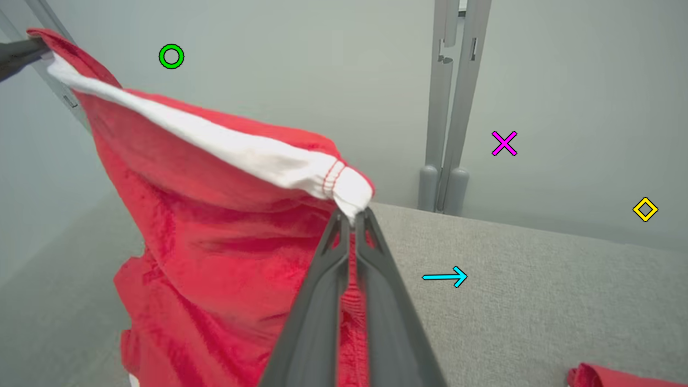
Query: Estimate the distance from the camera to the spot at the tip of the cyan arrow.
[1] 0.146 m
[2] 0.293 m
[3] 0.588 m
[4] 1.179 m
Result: [2]
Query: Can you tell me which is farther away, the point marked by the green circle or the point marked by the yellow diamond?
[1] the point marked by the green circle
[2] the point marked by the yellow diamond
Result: [1]
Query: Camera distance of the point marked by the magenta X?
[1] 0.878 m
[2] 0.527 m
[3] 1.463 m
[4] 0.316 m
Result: [2]
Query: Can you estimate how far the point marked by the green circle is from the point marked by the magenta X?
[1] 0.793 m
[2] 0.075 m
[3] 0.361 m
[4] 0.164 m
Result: [1]
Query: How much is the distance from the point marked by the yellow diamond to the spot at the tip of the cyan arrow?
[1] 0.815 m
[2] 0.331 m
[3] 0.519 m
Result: [3]
